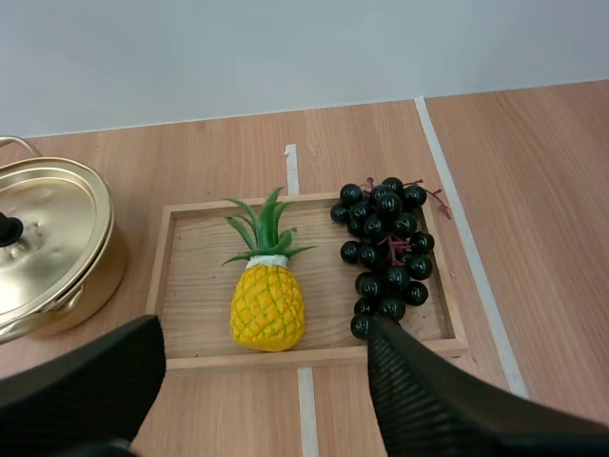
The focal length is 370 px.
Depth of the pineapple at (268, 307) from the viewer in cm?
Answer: 26.3 cm
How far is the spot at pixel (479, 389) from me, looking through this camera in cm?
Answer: 7.0 cm
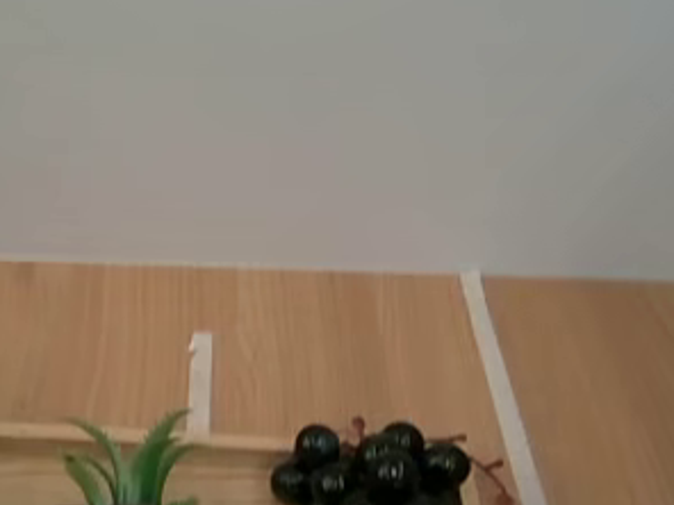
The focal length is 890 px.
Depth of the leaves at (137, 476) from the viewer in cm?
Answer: 34.5 cm
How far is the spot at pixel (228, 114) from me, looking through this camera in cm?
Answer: 47.7 cm
